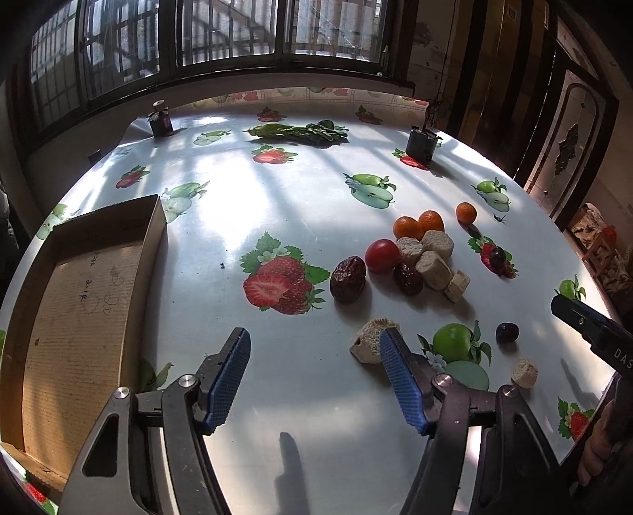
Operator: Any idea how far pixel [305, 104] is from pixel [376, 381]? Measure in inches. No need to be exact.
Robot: I'd say 26 inches.
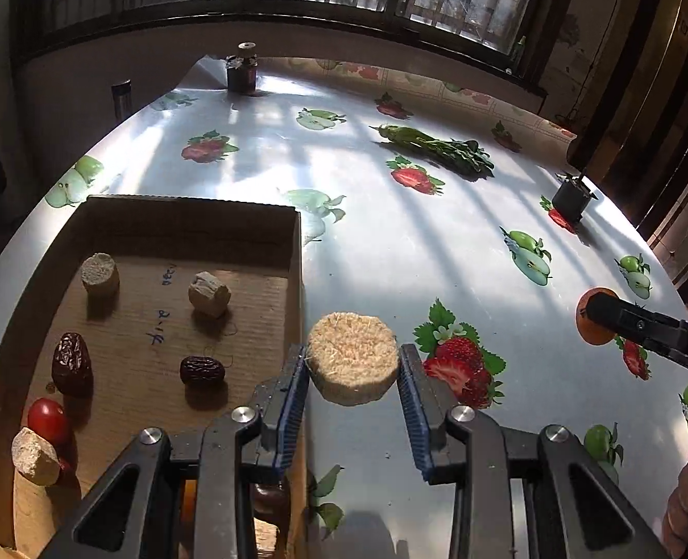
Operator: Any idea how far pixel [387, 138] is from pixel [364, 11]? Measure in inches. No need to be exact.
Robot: I'd say 40 inches.
